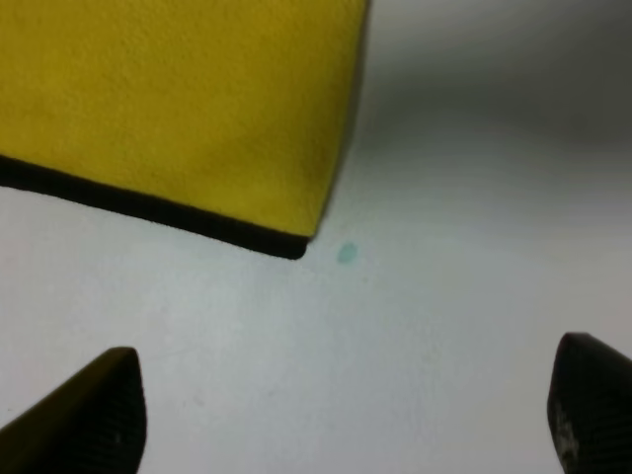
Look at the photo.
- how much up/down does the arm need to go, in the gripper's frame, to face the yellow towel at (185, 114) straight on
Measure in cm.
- 3.4 centimetres up
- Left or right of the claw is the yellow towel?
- Left
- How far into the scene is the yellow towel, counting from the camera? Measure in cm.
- 21.1 centimetres
